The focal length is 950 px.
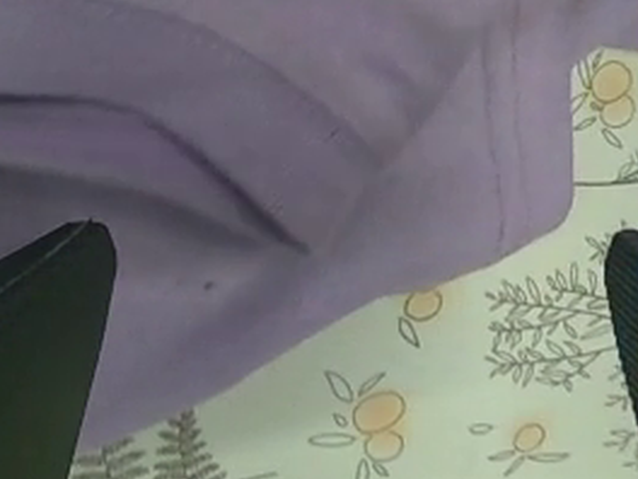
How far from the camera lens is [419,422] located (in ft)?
0.774

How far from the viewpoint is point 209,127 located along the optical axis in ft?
0.509

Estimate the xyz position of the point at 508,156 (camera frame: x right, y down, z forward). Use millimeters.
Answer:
(39, -17, 195)

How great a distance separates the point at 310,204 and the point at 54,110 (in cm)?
4.5

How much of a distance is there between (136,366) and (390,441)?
74mm

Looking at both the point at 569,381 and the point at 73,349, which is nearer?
the point at 73,349

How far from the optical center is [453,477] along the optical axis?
24.6 cm

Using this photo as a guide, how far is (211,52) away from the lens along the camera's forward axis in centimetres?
15.2

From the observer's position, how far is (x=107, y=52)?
0.498 ft

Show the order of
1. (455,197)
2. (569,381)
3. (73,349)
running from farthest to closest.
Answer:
(569,381) > (455,197) > (73,349)

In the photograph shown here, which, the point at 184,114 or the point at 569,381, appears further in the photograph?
the point at 569,381

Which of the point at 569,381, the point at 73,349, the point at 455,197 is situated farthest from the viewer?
the point at 569,381

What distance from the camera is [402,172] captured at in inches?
7.41

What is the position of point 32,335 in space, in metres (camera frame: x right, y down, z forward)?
(-0.035, 0.012, 0.121)

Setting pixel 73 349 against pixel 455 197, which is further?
pixel 455 197

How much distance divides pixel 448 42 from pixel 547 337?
0.358 feet

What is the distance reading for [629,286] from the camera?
0.135 meters

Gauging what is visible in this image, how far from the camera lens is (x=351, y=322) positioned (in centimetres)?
22.0

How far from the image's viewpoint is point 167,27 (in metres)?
0.151

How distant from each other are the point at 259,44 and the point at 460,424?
0.411ft

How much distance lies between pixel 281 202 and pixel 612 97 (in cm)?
9.7

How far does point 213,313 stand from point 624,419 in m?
0.123

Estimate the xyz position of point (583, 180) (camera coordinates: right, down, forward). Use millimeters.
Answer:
(62, -14, 220)
